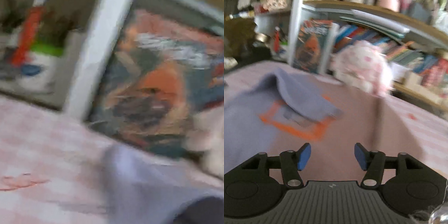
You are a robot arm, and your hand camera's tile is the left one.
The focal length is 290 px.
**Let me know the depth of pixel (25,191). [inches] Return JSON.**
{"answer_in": 10.8}

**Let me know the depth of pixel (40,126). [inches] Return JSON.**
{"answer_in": 17.5}

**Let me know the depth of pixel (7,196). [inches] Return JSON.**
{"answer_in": 10.0}

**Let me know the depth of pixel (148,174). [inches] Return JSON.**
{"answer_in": 14.5}

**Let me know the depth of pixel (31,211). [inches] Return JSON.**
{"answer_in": 9.7}

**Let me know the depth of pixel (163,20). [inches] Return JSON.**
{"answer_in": 19.4}

